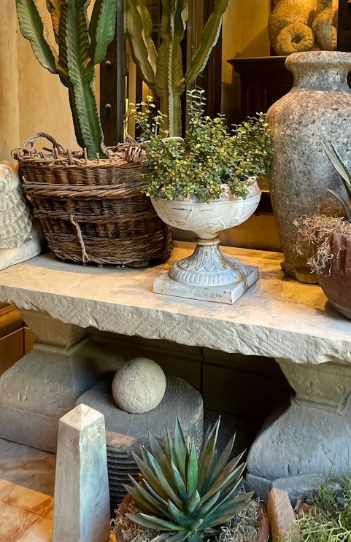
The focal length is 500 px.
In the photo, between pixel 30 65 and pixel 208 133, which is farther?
pixel 30 65

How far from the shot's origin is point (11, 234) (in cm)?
145

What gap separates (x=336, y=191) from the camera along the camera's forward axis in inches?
43.9

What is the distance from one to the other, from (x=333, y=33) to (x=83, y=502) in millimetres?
1256

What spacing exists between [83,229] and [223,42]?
673 millimetres

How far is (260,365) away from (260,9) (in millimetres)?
1063

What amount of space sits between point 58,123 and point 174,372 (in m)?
0.94

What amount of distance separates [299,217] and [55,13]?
0.90 m

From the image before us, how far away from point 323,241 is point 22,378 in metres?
1.03

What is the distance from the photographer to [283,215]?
1.23m

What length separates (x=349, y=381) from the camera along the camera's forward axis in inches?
46.6

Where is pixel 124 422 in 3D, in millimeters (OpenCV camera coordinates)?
(-119, 361, 1407)

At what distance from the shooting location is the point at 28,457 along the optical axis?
1.59m

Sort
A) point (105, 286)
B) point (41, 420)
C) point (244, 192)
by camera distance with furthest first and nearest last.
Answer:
point (41, 420) > point (105, 286) > point (244, 192)

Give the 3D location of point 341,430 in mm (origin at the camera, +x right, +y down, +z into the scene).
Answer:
(380, 349, 1205)

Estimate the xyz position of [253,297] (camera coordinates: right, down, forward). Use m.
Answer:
(0.18, 0.05, 1.18)

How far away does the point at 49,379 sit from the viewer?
1570mm

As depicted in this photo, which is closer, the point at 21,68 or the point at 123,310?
the point at 123,310

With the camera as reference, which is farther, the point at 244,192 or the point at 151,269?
the point at 151,269

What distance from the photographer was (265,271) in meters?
1.36

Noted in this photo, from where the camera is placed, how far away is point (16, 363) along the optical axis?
166 centimetres

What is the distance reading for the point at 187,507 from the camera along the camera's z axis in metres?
1.07

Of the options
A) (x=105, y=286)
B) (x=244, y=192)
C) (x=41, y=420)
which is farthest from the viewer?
(x=41, y=420)
